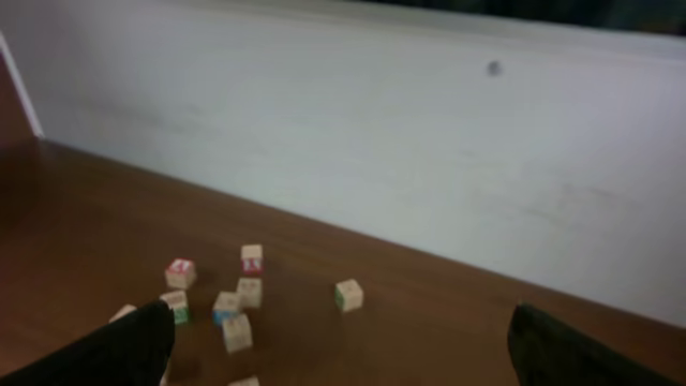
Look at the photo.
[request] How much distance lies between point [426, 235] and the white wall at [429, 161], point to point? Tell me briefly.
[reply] Looks like 0.147 m.
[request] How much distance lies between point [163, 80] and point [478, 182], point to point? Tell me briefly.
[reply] Looks like 0.631 m.
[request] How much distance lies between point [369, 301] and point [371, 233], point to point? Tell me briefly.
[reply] Looks like 0.176 m.
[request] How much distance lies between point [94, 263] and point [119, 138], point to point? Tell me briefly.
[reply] Looks like 0.391 m.
